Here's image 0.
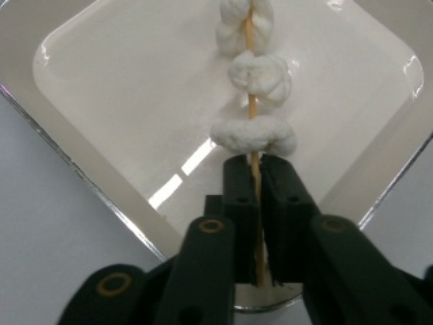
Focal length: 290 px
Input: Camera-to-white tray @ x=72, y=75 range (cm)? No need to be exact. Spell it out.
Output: Twelve centimetres.
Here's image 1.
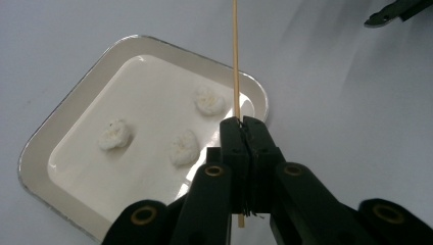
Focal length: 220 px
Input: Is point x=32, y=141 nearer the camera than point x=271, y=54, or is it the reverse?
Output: Point x=32, y=141.
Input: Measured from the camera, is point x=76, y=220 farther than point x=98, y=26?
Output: No.
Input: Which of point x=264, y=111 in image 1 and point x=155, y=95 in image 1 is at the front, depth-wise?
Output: Point x=264, y=111 in image 1.
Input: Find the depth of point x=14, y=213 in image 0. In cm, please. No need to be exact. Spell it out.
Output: Eleven centimetres.
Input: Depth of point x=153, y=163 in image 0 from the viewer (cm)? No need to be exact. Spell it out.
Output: Twelve centimetres.
